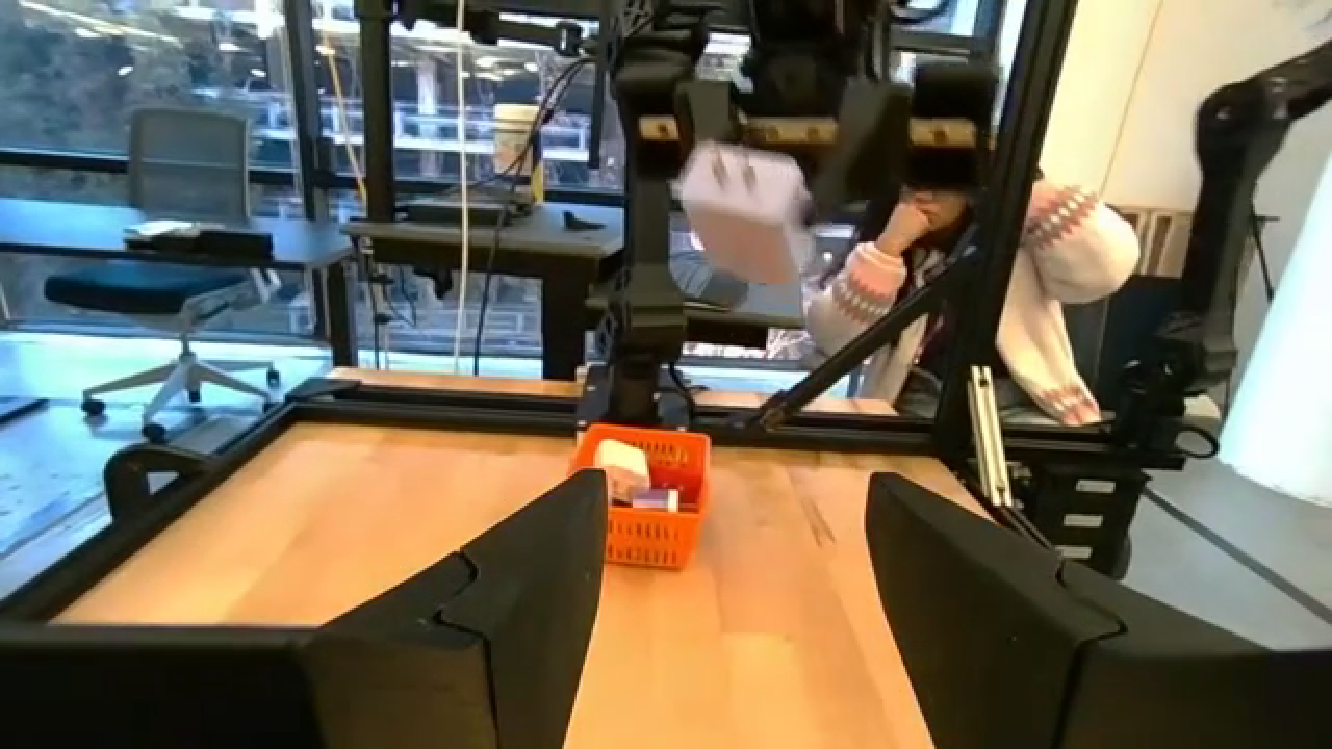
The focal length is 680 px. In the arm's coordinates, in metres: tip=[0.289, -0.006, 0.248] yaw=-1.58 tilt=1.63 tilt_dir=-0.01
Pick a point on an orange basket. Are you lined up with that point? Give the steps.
Orange basket: pixel (650, 533)
Going straight down, the gripper lands: below the picture
Offset right in the picture: about -0.007 m
Offset up in the picture: about 0.359 m
Picture right, in the arm's axes = (cos(yaw), sin(yaw)) = (cos(-1.58), sin(-1.58)) = (-0.009, -1.000)
Picture up, in the arm's axes = (-sin(yaw), cos(yaw)) = (1.000, -0.009)
Move = offset right * picture right + offset up * picture up = -0.007 * (-0.009, -1.000) + 0.359 * (1.000, -0.009) = (0.359, 0.004) m
Goal = tip + move = (0.289, -0.006) + (0.359, 0.004) = (0.648, -0.002) m
Length of the move = sqrt(0.359^2 + 0.004^2) = 0.359 m
Lined up (within 0.02 m)? 0.359 >= 0.02, so no
